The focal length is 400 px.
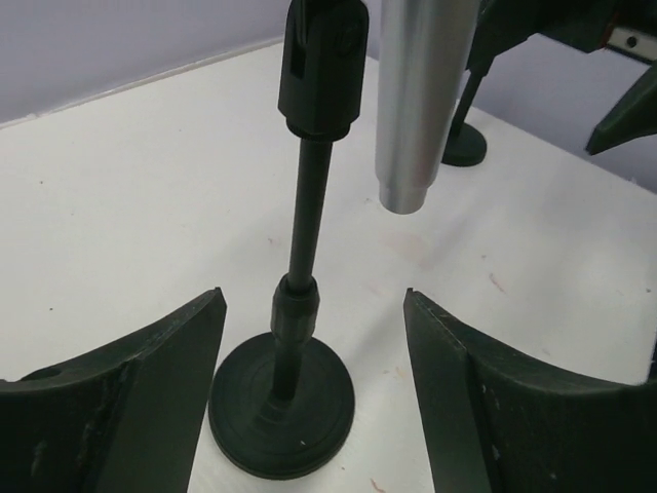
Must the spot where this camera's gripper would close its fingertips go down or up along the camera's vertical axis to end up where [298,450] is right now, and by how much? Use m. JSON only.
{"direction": "down", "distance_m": 0.118}

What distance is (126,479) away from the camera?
8.0 centimetres

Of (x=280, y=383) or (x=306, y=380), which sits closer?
(x=280, y=383)

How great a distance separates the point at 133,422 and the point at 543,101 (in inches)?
29.42

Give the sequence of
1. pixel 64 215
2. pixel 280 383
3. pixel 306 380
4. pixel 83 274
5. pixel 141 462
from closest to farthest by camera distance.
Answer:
pixel 141 462, pixel 280 383, pixel 306 380, pixel 83 274, pixel 64 215

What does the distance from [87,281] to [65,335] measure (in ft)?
0.174

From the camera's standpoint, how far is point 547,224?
19.70 inches

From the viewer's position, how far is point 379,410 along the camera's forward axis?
31.3cm

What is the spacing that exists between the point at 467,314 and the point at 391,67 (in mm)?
289

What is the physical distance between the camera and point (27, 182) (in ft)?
1.377

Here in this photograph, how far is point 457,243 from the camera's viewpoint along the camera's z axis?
45.3cm

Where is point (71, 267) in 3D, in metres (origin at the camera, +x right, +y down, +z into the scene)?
(-0.234, 0.015, 0.358)

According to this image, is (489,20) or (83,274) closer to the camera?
(489,20)

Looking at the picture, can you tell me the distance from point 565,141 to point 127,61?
2.280 feet

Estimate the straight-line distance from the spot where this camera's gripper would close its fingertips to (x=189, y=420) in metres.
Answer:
0.057

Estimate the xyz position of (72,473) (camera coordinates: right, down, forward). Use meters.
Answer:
(-0.043, 0.037, 0.066)

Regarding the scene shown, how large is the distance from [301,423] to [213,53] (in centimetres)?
63.1

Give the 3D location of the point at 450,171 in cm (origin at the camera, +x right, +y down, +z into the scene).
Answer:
(16.2, -11.0, 54.7)

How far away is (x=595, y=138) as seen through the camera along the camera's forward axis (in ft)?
0.586

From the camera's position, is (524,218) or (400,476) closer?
(400,476)

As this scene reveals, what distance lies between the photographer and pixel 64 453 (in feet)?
0.202

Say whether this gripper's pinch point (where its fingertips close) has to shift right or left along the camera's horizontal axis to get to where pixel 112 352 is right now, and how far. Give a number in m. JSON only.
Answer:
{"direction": "left", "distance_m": 0.043}

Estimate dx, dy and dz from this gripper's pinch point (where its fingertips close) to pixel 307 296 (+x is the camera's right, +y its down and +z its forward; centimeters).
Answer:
(-0.6, 0.4, 5.7)

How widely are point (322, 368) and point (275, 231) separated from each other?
164 millimetres

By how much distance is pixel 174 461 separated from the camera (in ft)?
0.340

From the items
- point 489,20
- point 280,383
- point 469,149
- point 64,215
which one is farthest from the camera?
point 469,149

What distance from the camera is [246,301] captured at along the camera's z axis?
1.188 ft
